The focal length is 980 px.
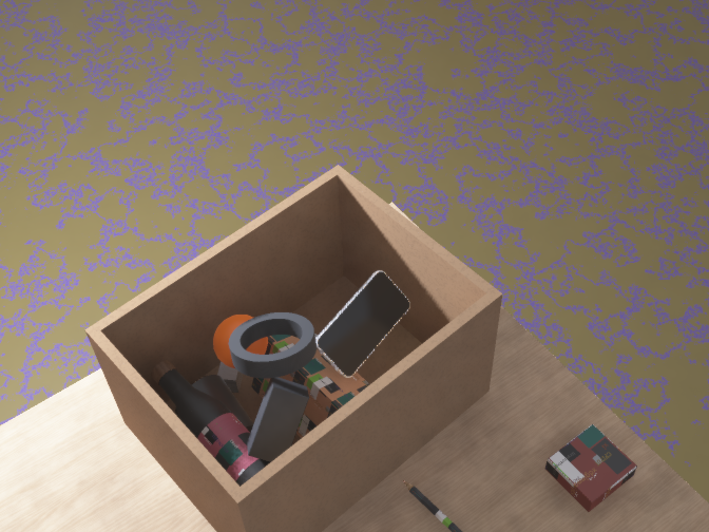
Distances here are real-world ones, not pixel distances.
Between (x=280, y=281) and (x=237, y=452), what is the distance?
28.6 centimetres

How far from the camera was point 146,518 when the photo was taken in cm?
124.1

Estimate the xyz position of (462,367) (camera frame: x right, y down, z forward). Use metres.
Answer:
(0.135, 0.127, 1.224)

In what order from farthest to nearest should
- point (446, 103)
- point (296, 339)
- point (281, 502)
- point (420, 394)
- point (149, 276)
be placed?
1. point (446, 103)
2. point (149, 276)
3. point (296, 339)
4. point (420, 394)
5. point (281, 502)

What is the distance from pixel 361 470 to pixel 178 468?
0.727 ft

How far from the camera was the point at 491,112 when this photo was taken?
2.777 metres

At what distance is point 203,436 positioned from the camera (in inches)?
46.47

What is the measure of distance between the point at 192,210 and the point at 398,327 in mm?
1287

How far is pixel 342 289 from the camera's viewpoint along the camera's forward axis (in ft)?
4.784

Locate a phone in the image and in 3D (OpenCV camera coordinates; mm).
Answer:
[362, 324], at (10, 76, 1260)

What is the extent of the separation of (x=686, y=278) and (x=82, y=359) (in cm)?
146.0

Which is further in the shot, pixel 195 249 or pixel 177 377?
pixel 195 249

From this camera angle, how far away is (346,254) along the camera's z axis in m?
1.426

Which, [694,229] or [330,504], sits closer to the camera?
[330,504]

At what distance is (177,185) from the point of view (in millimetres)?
2638

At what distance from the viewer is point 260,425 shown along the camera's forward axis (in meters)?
1.125

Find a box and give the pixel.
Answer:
[278,419]

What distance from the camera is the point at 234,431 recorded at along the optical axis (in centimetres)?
117.9

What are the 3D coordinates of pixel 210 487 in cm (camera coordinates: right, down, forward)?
(-16.0, 24.6, 108.4)
